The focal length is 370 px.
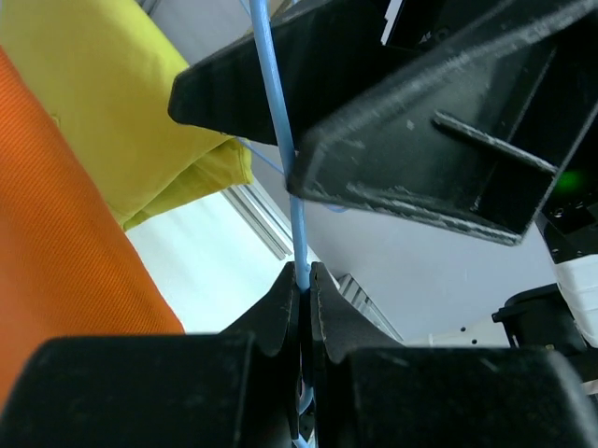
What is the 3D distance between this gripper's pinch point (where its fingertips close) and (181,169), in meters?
0.236

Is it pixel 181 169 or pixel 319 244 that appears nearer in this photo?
pixel 181 169

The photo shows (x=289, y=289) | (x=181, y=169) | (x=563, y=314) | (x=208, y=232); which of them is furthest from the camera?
(x=208, y=232)

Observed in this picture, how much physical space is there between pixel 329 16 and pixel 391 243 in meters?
0.684

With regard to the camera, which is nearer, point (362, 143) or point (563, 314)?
point (362, 143)

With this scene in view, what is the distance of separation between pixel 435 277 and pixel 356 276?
17.7 cm

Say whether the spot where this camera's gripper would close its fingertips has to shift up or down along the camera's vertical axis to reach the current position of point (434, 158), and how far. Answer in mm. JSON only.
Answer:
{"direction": "up", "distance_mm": 35}

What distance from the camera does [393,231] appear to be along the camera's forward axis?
761 mm

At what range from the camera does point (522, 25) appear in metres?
0.080

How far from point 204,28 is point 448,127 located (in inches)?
30.63

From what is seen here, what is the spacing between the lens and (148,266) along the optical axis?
523 mm

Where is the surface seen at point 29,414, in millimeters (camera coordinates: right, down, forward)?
(-23, 16, 30)

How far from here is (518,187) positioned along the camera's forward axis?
4.19 inches

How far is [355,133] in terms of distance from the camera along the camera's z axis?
6.6 centimetres

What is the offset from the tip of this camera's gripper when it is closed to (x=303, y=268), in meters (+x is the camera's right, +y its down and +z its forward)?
(-0.001, -0.005, -0.031)

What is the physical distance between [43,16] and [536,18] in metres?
0.415

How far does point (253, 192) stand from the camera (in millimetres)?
707

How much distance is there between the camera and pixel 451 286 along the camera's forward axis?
0.764 m

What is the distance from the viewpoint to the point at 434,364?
3.2cm

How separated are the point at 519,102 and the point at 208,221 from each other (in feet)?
1.920

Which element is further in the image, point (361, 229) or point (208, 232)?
point (361, 229)

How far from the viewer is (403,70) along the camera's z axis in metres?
0.075

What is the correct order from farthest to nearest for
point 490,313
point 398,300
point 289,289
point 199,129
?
point 398,300
point 490,313
point 199,129
point 289,289

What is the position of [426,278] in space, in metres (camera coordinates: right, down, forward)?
(0.263, 0.116, 0.780)

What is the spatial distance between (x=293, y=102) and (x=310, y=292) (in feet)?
0.222

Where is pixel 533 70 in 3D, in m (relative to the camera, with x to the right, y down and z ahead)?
(0.062, -0.042, 0.098)

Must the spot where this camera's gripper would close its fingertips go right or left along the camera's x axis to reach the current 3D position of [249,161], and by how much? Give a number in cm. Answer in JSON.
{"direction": "left", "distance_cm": 5.1}
